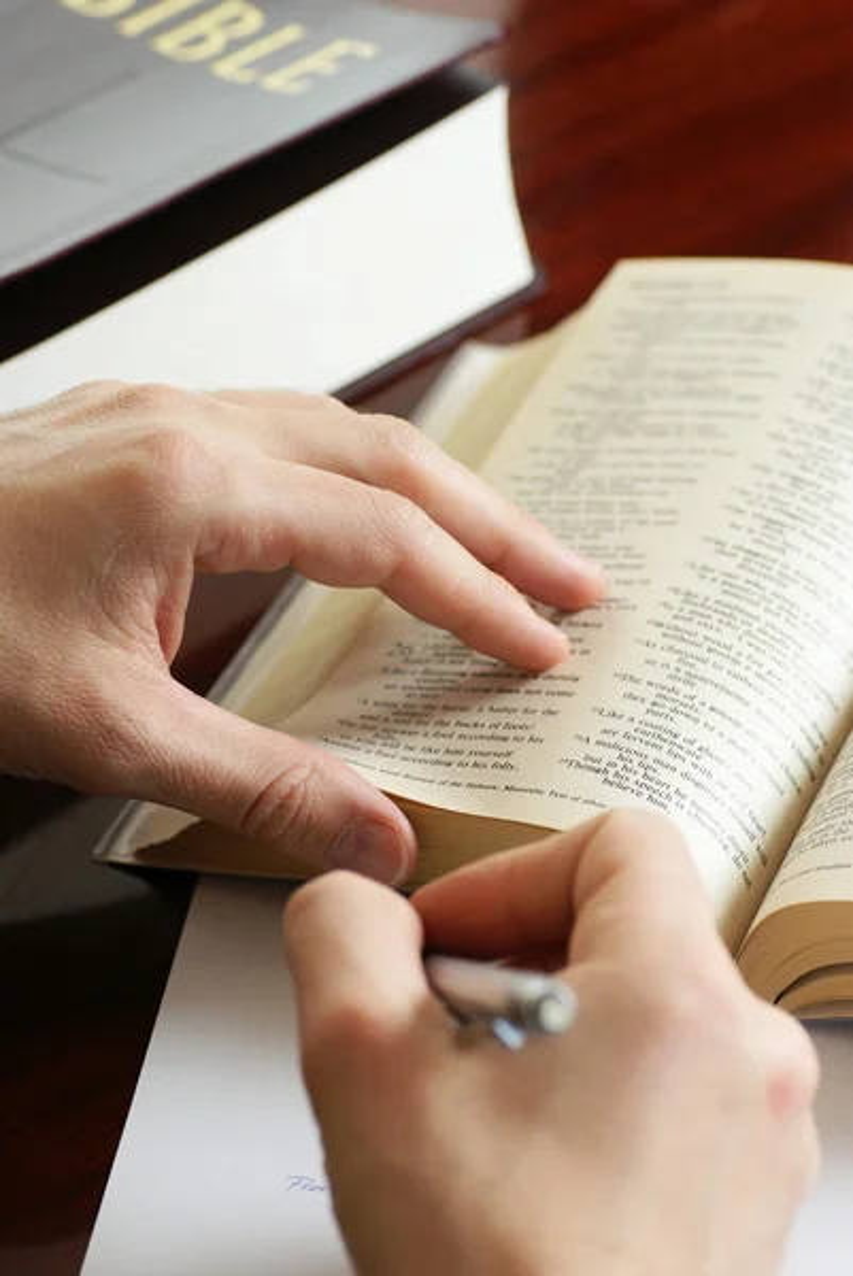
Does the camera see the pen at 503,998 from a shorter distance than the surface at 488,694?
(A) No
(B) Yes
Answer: (B) Yes
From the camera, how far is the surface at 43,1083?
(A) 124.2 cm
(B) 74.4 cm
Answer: (B) 74.4 cm
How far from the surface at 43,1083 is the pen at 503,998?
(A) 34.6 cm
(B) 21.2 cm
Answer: (B) 21.2 cm
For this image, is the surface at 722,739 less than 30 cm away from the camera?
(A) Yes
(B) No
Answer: (B) No
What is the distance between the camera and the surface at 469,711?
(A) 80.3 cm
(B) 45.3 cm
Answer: (A) 80.3 cm
